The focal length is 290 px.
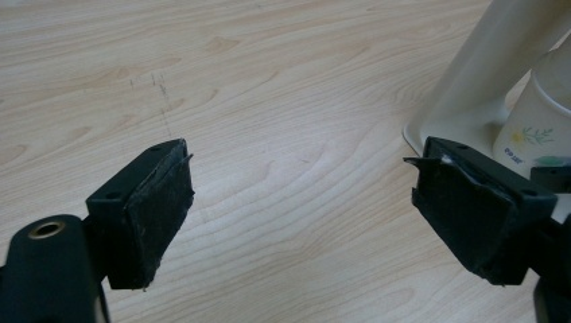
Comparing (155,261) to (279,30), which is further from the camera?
(279,30)

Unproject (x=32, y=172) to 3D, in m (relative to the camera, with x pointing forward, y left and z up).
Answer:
(0.233, 0.203, -0.009)

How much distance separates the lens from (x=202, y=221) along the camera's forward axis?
0.723ft

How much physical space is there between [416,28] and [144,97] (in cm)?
32.4

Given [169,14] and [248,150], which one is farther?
[169,14]

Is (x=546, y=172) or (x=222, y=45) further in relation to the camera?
(x=222, y=45)

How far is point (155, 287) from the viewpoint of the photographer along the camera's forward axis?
0.195 m

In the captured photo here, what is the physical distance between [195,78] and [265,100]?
0.076m

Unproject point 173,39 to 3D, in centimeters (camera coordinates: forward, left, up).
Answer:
(32.3, 12.5, 13.6)

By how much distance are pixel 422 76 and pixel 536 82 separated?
0.414ft

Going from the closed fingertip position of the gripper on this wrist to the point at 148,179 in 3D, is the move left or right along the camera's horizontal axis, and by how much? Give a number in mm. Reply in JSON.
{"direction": "left", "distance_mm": 41}

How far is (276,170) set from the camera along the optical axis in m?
0.246

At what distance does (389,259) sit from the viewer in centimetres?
21.3

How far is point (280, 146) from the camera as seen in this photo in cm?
25.9

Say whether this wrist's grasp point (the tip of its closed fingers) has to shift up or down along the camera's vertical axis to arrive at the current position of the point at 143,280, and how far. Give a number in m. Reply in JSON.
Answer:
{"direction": "down", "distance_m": 0.035}

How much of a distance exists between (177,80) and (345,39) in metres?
0.194

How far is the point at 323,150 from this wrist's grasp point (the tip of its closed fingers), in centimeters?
15.5

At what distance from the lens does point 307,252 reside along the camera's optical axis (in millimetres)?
213

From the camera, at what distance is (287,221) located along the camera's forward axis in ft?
0.734

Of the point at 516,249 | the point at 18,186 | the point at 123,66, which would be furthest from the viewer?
the point at 123,66

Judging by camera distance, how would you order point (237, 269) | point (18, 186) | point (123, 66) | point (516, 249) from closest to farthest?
point (516, 249)
point (237, 269)
point (18, 186)
point (123, 66)

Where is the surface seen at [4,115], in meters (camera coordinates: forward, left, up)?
(0.260, 0.251, 0.042)

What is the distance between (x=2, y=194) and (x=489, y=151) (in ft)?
1.310

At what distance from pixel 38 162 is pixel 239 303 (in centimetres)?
20.1

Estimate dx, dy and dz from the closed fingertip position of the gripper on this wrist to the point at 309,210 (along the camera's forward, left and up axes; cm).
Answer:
(12.2, -1.4, -4.3)

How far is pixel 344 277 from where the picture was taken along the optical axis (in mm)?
205

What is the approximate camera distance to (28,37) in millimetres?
312
